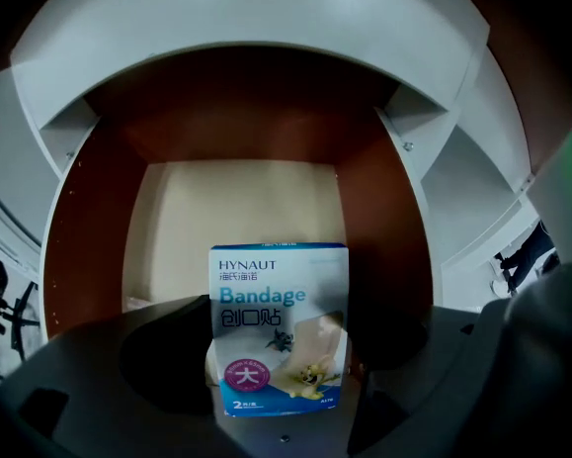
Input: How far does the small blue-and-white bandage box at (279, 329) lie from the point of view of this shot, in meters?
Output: Looks like 0.093 meters.
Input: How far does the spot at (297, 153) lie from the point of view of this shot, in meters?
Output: Looks like 0.184 meters.
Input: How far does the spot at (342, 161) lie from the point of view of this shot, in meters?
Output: Looks like 0.183 meters.
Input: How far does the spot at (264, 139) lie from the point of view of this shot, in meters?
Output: Looks like 0.157 meters.
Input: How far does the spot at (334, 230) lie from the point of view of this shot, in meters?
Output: Looks like 0.182 meters.
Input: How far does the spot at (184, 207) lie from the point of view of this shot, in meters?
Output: Looks like 0.155 meters.
